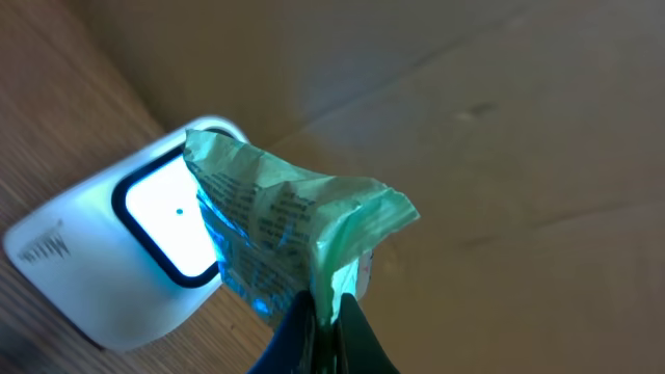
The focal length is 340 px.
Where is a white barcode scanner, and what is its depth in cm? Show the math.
Pixel: (109, 248)
Edge pixels: (110, 167), (192, 311)
Size in the image = √((192 − 110)² + (311 − 167)²) = 166 px
Actual size ≈ 8.6 cm
Distance from the camera = focal length × actual size / size in the image = 340 × 8.6 / 166 = 17.6 cm
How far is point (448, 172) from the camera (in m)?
0.241
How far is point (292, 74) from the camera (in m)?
0.241
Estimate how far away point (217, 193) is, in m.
0.117
